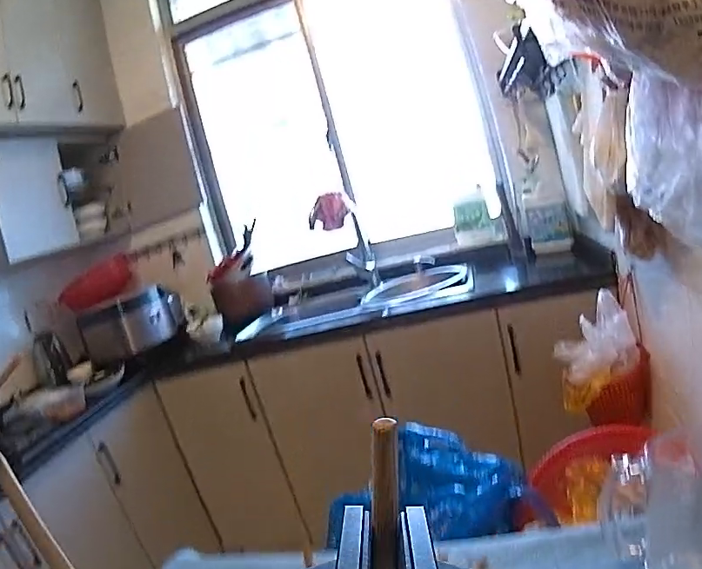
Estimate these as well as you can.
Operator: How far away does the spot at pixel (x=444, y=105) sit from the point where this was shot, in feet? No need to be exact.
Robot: 6
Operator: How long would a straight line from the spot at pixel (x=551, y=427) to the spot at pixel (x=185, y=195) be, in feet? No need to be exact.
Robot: 5
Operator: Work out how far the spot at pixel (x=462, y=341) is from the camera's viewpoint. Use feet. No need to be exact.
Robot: 5
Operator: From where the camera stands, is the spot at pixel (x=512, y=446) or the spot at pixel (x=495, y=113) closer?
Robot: spot at pixel (x=512, y=446)
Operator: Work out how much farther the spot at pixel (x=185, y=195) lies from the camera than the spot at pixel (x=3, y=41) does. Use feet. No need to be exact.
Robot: 2
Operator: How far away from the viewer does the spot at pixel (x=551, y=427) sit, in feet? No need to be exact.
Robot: 5
